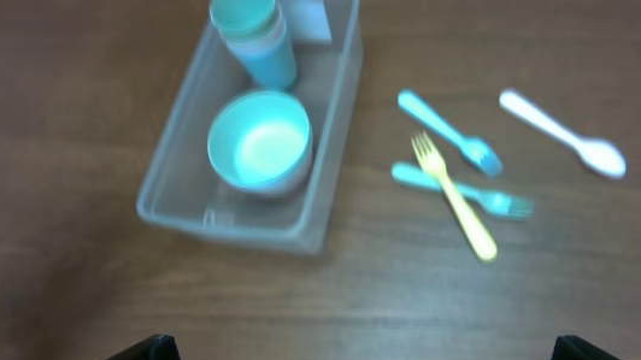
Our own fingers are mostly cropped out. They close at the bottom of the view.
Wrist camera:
[request] The yellow fork @ (427, 152): how far in front of the fingers, along the direction the hand points? Answer in a sentence.
[reply] In the gripper's forward direction, the gap from the tips to the yellow fork @ (427, 152) measures 370 millimetres.
[request] The white spoon @ (598, 152): how far in front of the fingers, along the direction the hand points? Answer in a sentence.
[reply] In the gripper's forward direction, the gap from the tips to the white spoon @ (598, 152) measures 339 millimetres.
[request] How far left or right should I steer the arm to line up with the white spoon @ (598, 152)? Answer in a sentence.
[reply] To be in line with the white spoon @ (598, 152), the fingertips should slide 256 millimetres right.
